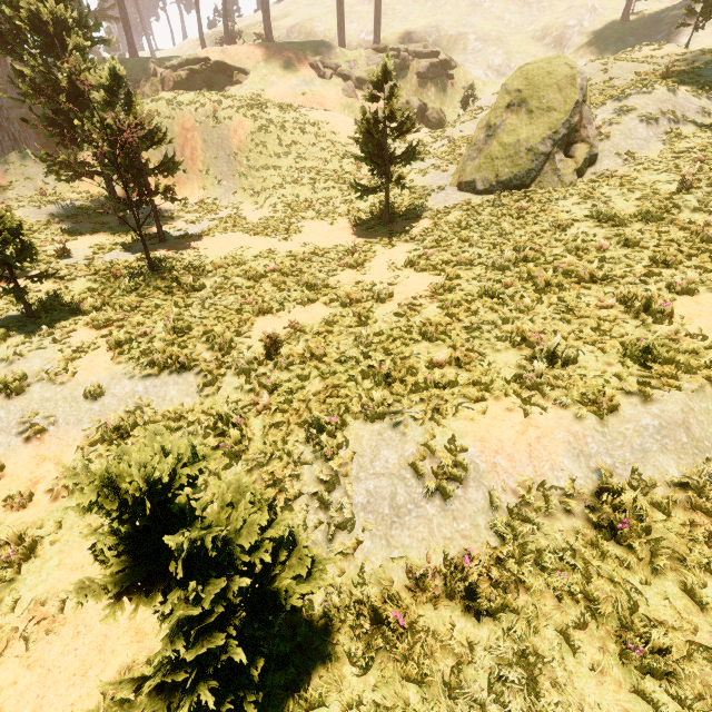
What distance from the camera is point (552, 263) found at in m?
10.0

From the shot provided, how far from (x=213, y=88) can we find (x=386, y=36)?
93.0 feet

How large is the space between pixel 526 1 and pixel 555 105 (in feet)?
166

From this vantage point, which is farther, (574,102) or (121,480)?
(574,102)

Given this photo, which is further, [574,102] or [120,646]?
[574,102]

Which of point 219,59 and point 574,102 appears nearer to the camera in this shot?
point 574,102

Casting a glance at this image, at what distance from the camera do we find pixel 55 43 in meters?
15.1

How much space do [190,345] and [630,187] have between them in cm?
1493

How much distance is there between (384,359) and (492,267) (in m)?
5.32

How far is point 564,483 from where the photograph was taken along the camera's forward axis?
4836 mm

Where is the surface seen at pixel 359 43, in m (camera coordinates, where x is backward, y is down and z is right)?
(-47.59, -41.72, 0.52)

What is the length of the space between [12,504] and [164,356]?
3.80 metres

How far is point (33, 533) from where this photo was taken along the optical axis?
5859 mm

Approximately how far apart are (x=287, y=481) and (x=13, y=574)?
425 cm

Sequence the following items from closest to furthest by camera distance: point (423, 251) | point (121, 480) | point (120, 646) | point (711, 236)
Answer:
point (121, 480)
point (120, 646)
point (711, 236)
point (423, 251)

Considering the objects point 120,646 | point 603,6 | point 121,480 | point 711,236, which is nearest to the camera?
point 121,480

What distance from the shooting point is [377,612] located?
4215 mm

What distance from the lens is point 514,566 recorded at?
4336 millimetres

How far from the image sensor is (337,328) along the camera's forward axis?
9.16 metres

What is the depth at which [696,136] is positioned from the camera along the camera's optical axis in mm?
14305

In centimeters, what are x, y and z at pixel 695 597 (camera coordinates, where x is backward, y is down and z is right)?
(-374, 254, 357)

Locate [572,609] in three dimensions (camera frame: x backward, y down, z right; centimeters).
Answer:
(-390, 277, 237)

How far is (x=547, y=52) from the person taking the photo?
134 feet
